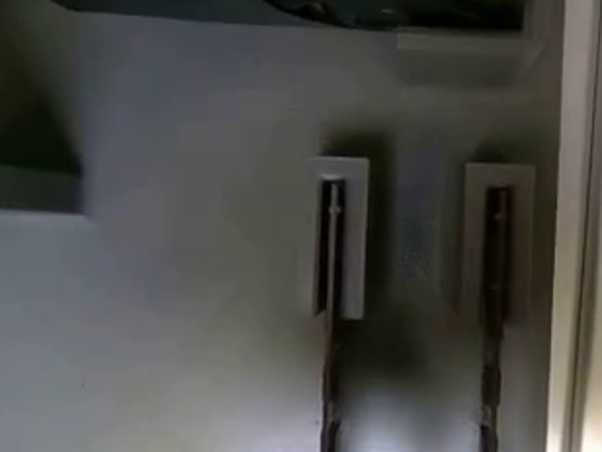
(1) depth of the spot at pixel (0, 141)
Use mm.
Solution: about 202 millimetres
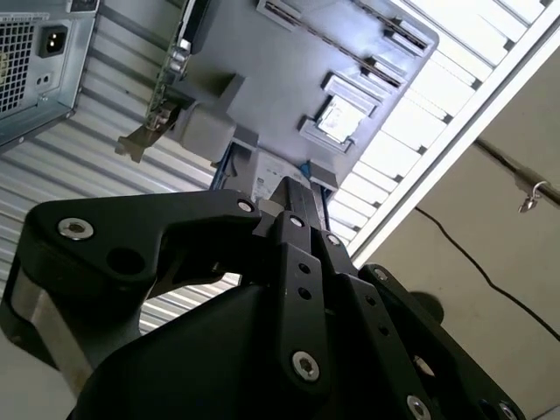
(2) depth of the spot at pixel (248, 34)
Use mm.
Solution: about 308 millimetres
